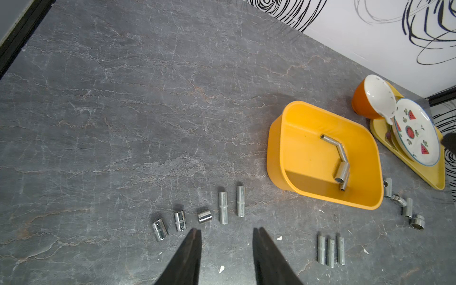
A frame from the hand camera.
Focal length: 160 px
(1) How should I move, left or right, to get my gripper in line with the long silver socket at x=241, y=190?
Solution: right
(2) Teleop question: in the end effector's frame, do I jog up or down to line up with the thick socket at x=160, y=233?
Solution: down
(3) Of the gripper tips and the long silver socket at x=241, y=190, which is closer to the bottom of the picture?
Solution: the gripper tips
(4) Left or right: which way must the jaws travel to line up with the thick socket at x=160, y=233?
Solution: left
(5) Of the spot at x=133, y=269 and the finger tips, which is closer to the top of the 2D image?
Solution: the finger tips
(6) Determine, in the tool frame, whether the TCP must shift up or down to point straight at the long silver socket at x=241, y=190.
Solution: down
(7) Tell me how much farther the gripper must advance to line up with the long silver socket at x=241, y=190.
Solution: 16 centimetres
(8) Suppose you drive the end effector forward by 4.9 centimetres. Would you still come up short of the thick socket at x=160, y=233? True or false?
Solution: true
